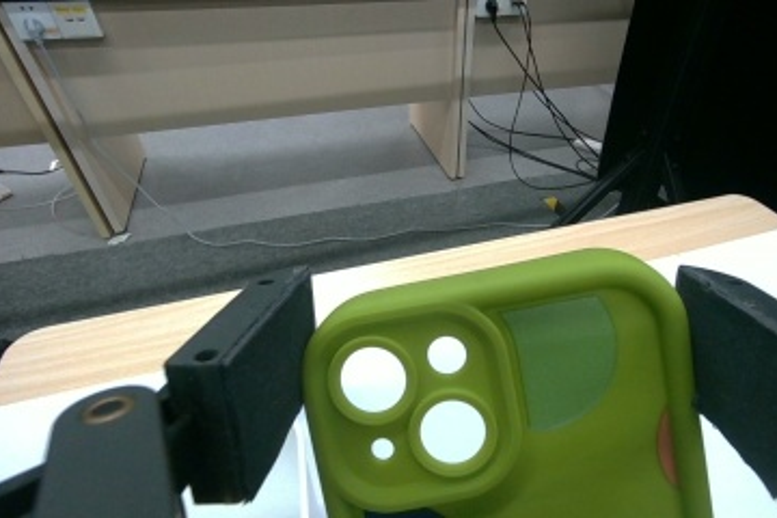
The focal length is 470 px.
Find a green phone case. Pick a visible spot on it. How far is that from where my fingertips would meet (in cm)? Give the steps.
Where the fingertips would meet: at (492, 290), depth: about 11.4 cm
Green phone case: at (499, 391), depth: about 8.7 cm
Ahead = object depth - fingertip depth = 8.7 - 11.4 = -2.7 cm
Right of the fingertips: about -0.1 cm
Down from the fingertips: about 1.7 cm
Straight-line distance = sqrt(ahead^2 + right^2 + down^2) = sqrt((-2.7)^2 + (-0.1)^2 + 1.7^2) = 3.2 cm
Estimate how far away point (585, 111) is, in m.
2.34
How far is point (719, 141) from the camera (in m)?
1.24
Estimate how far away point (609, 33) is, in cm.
166.5
